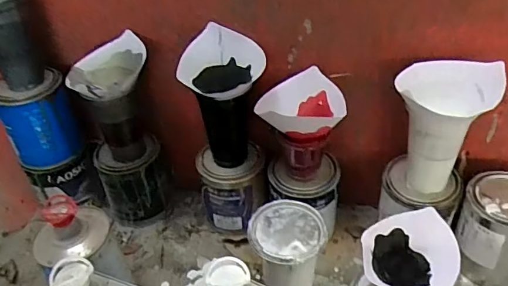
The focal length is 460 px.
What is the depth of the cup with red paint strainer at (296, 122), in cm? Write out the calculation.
Edge pixels: (269, 89), (317, 170)
Physical size ≈ 13.8 cm
Size in pixels = √((317 - 269)² + (170 - 89)²) = 94 px
Distance from the camera = focal length · physical size / size in pixels = 460 · 13.8 / 94 = 67.5 cm
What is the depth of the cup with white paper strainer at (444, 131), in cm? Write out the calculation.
Edge pixels: (438, 60), (438, 192)
Physical size ≈ 17.3 cm
Size in pixels = 192 - 60 = 132 px
Distance from the camera = focal length · physical size / size in pixels = 460 · 17.3 / 132 = 60.3 cm
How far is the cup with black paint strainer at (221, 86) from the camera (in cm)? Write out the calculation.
Edge pixels: (244, 35), (218, 165)
Physical size ≈ 19.8 cm
Size in pixels = √((244 - 218)² + (165 - 35)²) = 133 px
Distance from the camera = focal length · physical size / size in pixels = 460 · 19.8 / 133 = 68.5 cm
